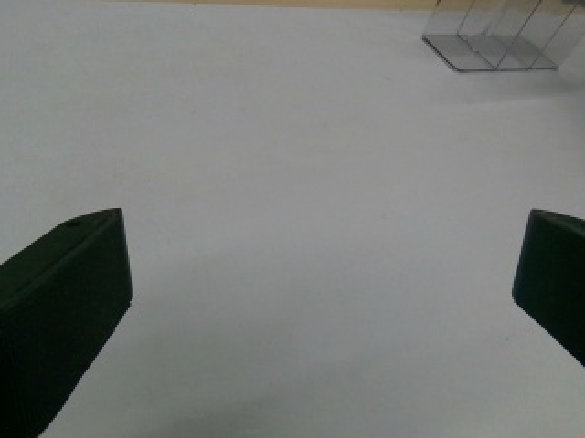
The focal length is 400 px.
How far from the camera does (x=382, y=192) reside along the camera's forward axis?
22.4 cm

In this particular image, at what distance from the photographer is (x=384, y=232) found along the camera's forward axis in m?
0.207

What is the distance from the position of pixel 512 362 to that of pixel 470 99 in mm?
207

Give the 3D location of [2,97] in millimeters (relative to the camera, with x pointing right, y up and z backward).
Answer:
(-153, 64, -210)

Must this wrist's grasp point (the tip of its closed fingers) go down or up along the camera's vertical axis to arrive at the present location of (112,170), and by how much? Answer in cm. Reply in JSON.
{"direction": "up", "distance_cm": 2.6}

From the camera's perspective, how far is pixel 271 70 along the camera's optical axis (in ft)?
0.902

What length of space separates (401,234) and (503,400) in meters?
0.087

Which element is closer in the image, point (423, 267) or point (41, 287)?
point (41, 287)

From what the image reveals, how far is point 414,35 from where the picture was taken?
0.351m

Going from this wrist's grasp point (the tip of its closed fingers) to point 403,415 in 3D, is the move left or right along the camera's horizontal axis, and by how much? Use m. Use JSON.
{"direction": "right", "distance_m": 0.032}

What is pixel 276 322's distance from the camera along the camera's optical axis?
0.166m

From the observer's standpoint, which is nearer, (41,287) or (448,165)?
(41,287)

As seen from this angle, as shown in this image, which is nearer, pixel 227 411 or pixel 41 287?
pixel 41 287

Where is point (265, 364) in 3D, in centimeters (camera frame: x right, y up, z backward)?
(-1.0, -5.7, -15.4)

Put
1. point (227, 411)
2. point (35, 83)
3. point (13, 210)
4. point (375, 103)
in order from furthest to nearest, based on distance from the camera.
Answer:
1. point (375, 103)
2. point (35, 83)
3. point (13, 210)
4. point (227, 411)

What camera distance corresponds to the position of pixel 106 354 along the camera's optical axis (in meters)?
0.145

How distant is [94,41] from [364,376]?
0.841ft

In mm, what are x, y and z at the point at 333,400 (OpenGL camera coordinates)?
(16, -70, -151)

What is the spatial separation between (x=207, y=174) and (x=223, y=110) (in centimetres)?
5.4

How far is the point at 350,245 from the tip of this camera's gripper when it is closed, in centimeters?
8.8

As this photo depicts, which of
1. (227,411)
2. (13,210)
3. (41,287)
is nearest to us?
(41,287)

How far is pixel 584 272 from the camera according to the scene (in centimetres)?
7.7

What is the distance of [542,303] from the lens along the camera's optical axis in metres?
0.088

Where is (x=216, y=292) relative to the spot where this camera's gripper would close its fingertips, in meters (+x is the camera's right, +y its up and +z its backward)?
(-0.043, -0.029, -0.057)

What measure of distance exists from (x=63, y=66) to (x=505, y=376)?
28.5cm

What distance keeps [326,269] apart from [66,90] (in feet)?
0.577

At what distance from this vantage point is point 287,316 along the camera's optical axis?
16.8cm
